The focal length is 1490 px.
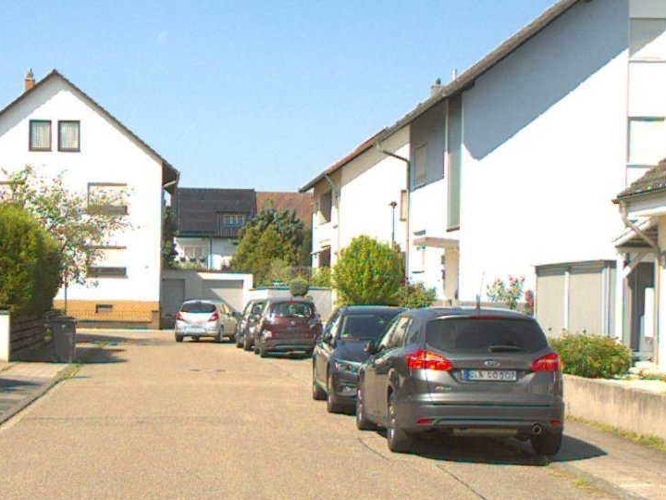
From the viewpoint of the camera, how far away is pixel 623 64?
43810 millimetres

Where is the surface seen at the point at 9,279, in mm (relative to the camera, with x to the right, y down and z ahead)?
(-7506, 629, 34169)

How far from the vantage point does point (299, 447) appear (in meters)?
15.9

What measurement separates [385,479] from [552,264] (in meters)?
22.5

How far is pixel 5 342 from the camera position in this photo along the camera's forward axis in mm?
34280

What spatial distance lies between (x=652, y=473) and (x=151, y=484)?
4.90 meters

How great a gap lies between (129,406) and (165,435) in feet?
15.1

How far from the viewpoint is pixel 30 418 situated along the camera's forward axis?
63.3 ft

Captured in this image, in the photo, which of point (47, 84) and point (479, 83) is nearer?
point (479, 83)

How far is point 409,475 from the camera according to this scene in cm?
1368

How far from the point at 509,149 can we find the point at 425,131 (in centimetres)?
847

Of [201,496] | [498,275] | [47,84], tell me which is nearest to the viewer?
[201,496]

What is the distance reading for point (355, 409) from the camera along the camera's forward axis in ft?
71.6

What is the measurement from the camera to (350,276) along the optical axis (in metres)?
46.9

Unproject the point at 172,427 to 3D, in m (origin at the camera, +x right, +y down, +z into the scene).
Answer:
(-1.92, 2.03, 17.82)

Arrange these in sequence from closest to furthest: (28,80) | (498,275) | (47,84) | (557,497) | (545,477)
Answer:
(557,497) < (545,477) < (498,275) < (47,84) < (28,80)

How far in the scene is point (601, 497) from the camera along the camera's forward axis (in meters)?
12.8

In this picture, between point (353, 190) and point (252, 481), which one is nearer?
point (252, 481)

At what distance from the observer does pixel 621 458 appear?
50.9 feet

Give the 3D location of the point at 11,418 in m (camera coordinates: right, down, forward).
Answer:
(-4.16, 2.09, 19.06)

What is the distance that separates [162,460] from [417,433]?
294cm

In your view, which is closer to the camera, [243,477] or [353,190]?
[243,477]

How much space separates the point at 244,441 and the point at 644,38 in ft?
99.8
